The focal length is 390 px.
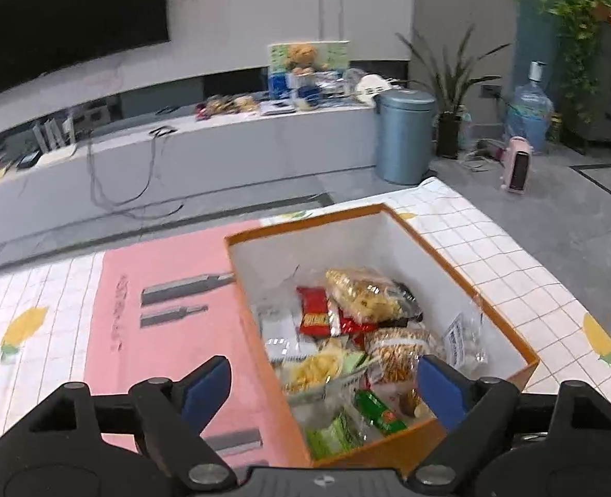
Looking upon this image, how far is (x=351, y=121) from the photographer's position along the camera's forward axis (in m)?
1.655

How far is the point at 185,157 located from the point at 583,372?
60.79 inches

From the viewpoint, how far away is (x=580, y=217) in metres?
1.433

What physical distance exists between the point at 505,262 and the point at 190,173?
1354 mm

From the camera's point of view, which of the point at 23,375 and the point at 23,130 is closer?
the point at 23,375

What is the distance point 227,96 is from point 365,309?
1620 mm

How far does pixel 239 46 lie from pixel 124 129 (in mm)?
652

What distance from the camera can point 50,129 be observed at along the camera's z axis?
57.17 inches

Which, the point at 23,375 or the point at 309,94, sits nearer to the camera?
the point at 23,375

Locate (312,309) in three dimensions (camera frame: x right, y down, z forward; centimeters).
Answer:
(0.8, 6.9, 43.8)

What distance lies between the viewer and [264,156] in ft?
5.411

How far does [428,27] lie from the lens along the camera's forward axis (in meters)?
1.735

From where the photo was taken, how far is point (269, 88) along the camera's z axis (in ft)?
5.716

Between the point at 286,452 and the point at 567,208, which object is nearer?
the point at 286,452

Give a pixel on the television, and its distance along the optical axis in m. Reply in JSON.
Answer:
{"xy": [47, 8], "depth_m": 1.112}

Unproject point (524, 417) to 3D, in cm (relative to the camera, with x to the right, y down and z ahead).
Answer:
(5.6, 4.3, 8.1)

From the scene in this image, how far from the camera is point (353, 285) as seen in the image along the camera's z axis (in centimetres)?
40.6

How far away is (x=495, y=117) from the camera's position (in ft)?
7.040

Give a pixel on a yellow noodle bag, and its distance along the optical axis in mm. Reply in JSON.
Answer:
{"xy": [363, 294], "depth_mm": 409}
